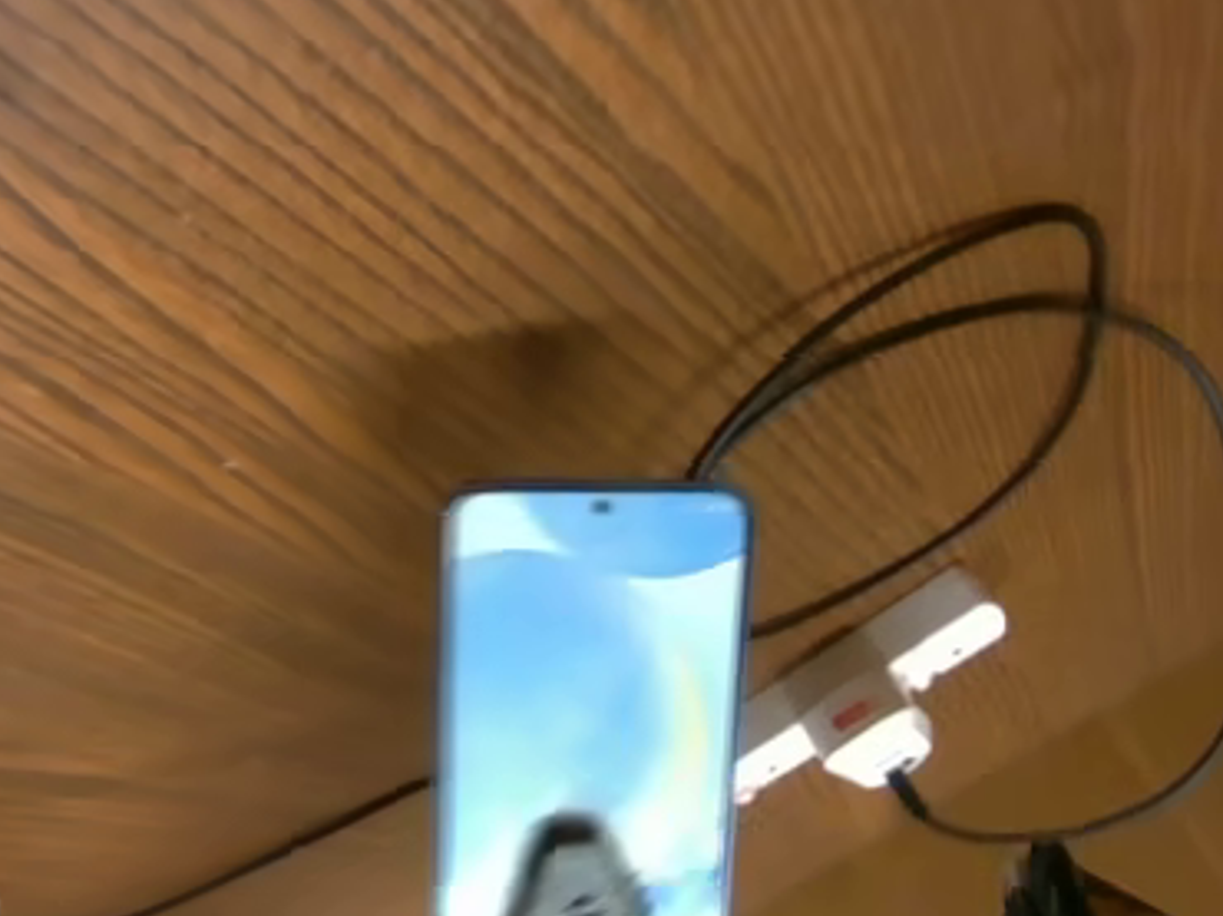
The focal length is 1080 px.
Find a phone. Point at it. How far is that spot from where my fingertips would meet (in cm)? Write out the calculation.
Where the fingertips would meet: pixel (494, 911), depth ~ 9.5 cm
Phone: pixel (593, 573), depth ~ 25.5 cm
Forward = object depth - fingertip depth = 25.5 - 9.5 = 16.0 cm
Right of the fingertips ~ 2.2 cm
Down from the fingertips ~ -2.4 cm
Straight-line distance = sqrt(forward**2 + right**2 + down**2) = sqrt(16.0**2 + 2.2**2 + (-2.4)**2) = 16.3 cm
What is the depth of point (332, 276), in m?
0.251
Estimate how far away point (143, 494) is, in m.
0.281
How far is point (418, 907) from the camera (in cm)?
58.6
